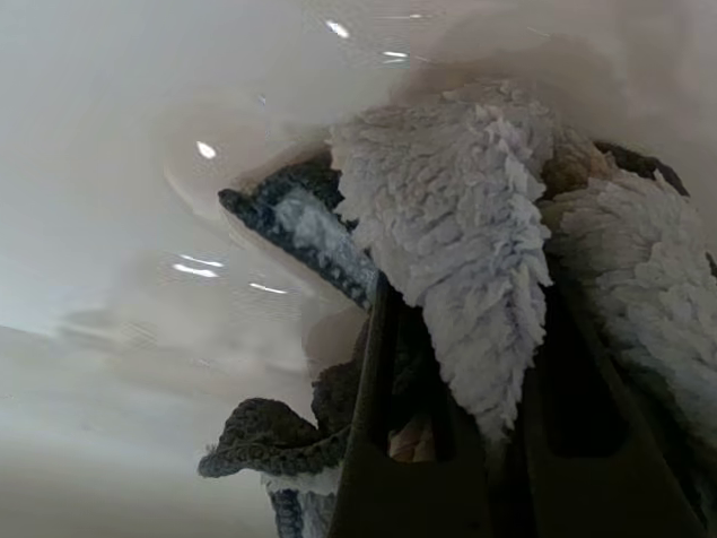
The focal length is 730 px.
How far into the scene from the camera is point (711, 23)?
0.11 m

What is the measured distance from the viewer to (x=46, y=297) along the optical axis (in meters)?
0.15

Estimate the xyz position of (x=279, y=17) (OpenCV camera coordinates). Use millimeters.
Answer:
(-13, -41, 118)

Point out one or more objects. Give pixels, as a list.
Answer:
- towel [466,225]

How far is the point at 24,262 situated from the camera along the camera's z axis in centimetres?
14.5

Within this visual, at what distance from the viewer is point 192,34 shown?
0.396ft

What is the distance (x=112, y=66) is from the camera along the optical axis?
125mm

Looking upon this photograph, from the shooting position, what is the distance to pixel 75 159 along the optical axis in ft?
0.44

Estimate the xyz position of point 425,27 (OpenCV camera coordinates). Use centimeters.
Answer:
(1.1, -3.9, 11.6)

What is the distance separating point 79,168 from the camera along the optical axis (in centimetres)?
13.5

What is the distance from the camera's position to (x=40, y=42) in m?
0.12
